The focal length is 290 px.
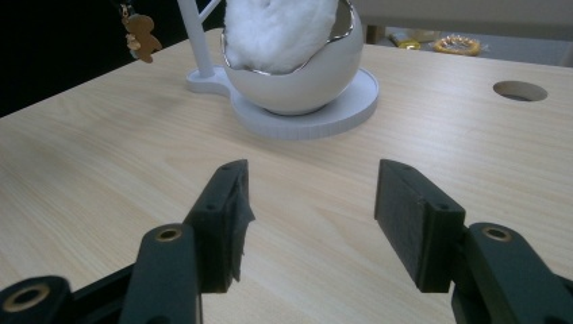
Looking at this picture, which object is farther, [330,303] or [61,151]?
[61,151]

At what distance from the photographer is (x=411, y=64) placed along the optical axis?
397 mm

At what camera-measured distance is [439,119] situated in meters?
0.291

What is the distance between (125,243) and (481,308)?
22.1 cm

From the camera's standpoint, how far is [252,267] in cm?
18.8

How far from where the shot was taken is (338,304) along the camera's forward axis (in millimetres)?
166

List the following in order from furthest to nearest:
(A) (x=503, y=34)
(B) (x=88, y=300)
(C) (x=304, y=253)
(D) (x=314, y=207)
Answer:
(A) (x=503, y=34) → (D) (x=314, y=207) → (C) (x=304, y=253) → (B) (x=88, y=300)

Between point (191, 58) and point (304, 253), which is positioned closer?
point (304, 253)

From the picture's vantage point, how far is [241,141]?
0.297 metres

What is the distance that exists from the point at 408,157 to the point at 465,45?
216.4cm

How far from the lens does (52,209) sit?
246 mm

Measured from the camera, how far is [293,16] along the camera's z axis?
0.219 m

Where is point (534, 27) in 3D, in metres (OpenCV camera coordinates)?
(1.041, -0.563, 1.223)

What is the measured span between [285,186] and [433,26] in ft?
5.172

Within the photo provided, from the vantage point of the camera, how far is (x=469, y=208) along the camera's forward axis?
206mm

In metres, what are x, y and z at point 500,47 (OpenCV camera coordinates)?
(1.420, -0.755, 1.926)

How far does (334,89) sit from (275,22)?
0.076 metres

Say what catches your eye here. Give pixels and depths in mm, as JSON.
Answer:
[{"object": "egg-shaped bowl", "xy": [297, 81], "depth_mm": 242}]
